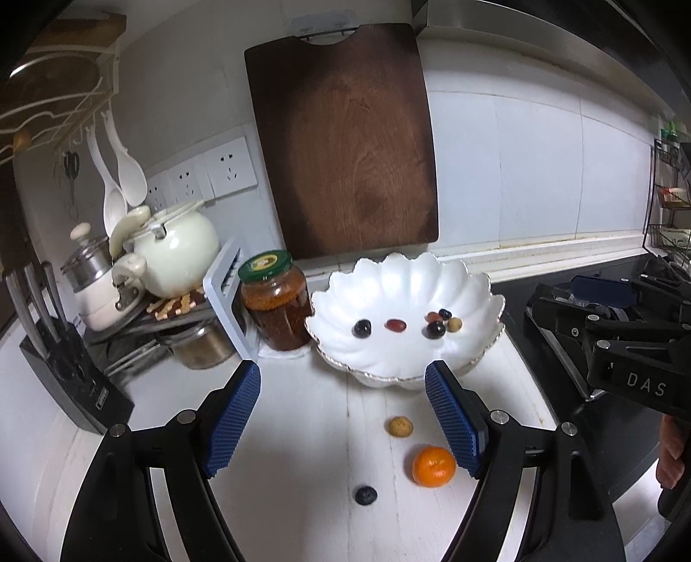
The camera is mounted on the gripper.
range to the white scalloped bowl - 48.3 centimetres
pixel of the green lid - (265, 267)
estimated depth of the tan fruit at pixel (400, 426) - 26.0 centimetres
camera-to-point (296, 335) distance - 40.3 centimetres
white pot pixel - (172, 250)
